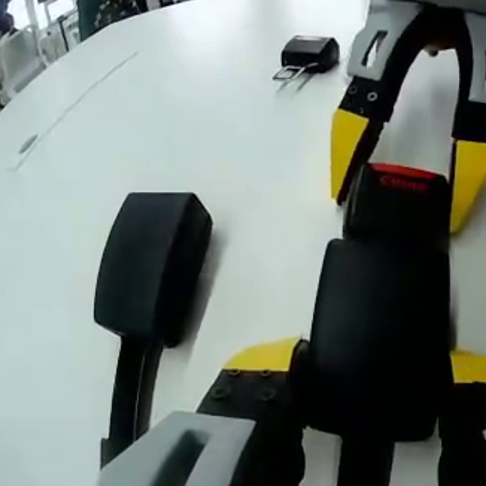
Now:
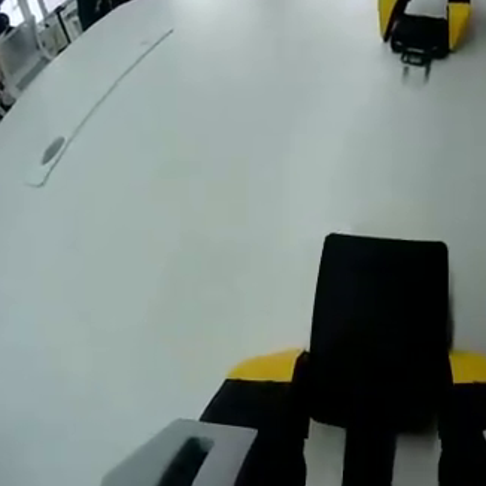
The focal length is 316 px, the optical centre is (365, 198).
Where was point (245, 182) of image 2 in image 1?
[135, 160]
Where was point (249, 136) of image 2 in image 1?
[151, 128]
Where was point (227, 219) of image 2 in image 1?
[114, 185]
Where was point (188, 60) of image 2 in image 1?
[137, 72]
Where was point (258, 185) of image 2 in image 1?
[142, 162]
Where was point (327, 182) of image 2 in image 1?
[185, 160]
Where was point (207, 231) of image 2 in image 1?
[100, 193]
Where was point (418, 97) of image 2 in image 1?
[289, 97]
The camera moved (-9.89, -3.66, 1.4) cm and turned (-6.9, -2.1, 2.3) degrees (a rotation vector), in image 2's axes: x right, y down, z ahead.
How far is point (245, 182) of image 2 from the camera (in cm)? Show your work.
Same point in image 1: (135, 160)
Lens distortion: too large to triangulate
Estimated depth: about 18.4 cm
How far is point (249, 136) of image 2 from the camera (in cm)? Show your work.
Same point in image 1: (151, 128)
Lens distortion: too large to triangulate
Estimated depth: about 20.8 cm
